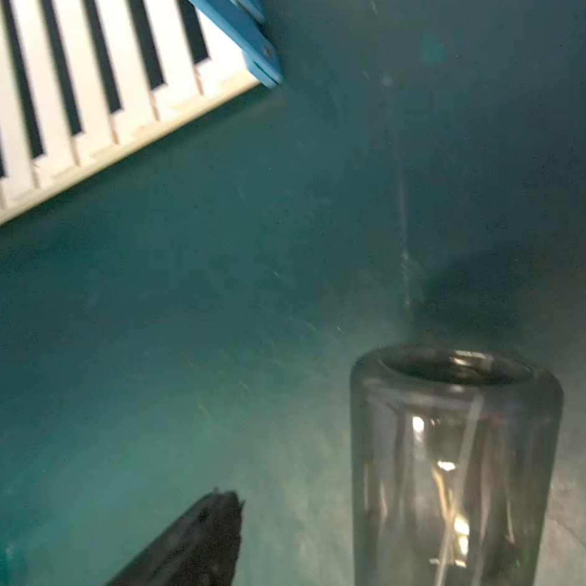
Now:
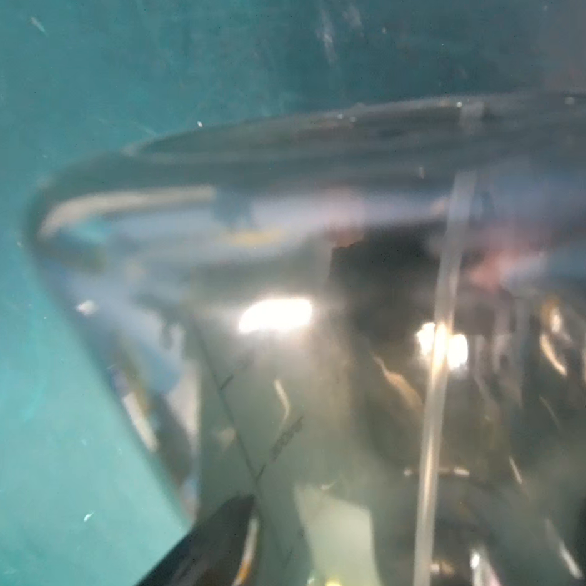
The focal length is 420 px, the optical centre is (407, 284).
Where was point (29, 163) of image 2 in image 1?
[242, 334]
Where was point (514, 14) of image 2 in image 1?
[491, 309]
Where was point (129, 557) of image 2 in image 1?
out of view
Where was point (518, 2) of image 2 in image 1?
[493, 305]
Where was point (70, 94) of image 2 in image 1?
[276, 306]
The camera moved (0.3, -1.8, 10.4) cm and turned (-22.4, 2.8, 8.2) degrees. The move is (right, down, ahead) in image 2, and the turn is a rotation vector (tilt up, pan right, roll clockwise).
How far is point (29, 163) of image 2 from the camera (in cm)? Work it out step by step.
Same point in image 1: (242, 334)
Lens distortion: small, but non-square pixels can throw off triangulation
Depth by eye ≈ 12.0 cm
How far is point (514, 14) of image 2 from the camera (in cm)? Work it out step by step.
Same point in image 1: (491, 309)
Lens distortion: small, but non-square pixels can throw off triangulation
Depth by eye ≈ 9.1 cm
